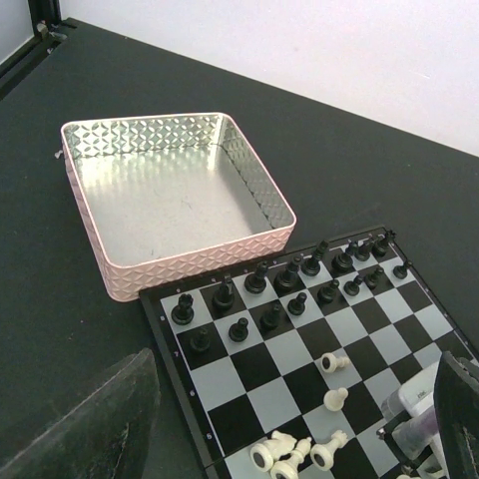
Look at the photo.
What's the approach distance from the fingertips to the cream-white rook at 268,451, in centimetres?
10.0 cm.
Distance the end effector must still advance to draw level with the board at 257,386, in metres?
0.148 m.
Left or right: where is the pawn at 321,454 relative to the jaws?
Right.
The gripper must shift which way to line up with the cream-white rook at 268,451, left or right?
Left.
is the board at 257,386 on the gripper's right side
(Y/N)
N.
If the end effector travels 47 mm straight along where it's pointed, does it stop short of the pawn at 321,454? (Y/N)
Y.
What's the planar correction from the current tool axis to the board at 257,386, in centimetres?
3.2 cm left; 15.6 cm down.
